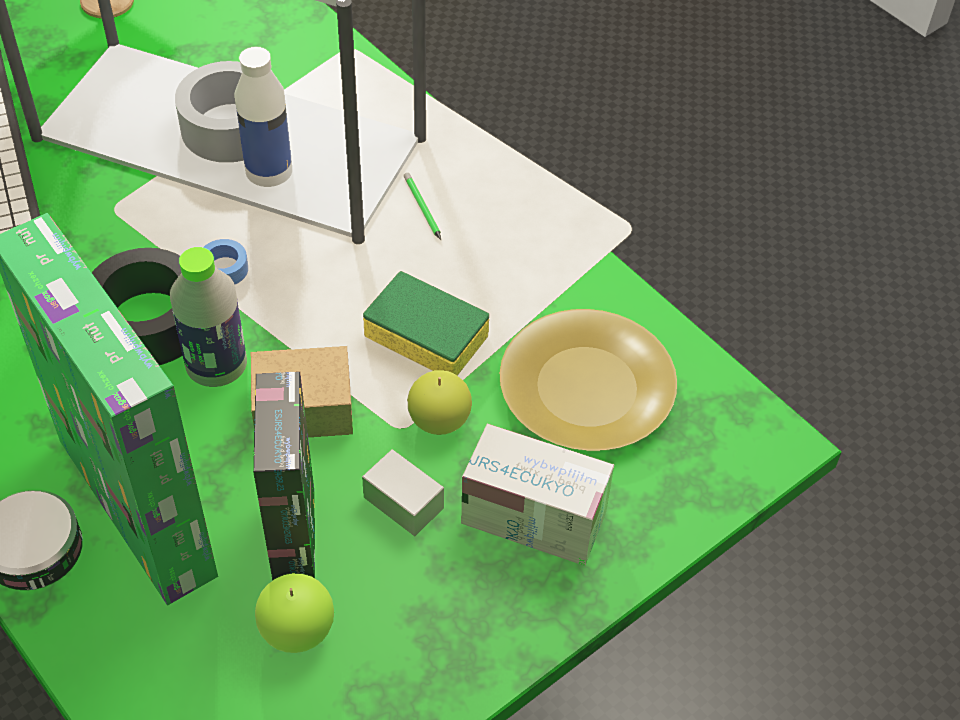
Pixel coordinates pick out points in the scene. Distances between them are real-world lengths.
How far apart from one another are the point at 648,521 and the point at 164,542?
42.8cm

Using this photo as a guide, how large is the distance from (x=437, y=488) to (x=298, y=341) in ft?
0.785

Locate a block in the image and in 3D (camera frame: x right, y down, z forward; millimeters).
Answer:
(403,492), at (-67, 116, 1295)

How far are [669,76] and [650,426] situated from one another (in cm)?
138.0

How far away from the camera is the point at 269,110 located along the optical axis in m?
1.477

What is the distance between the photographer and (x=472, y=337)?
55.38 inches

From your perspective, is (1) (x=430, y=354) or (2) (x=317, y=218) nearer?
(1) (x=430, y=354)

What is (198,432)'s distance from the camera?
1373 millimetres

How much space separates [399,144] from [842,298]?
0.970 meters

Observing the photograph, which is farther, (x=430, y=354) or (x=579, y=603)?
(x=430, y=354)

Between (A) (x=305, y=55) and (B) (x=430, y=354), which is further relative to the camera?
(A) (x=305, y=55)

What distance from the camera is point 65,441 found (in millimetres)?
1326

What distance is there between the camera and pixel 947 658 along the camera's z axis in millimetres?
1928

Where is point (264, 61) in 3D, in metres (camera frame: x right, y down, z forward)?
(-0.212, -0.293, 1.448)

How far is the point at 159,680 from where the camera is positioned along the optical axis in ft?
3.999

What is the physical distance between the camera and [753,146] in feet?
8.236

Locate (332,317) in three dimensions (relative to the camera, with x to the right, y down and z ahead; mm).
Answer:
(-146, -42, 1461)

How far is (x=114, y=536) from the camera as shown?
4.272 ft

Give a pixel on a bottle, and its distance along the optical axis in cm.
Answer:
(207, 320), 132.8 cm
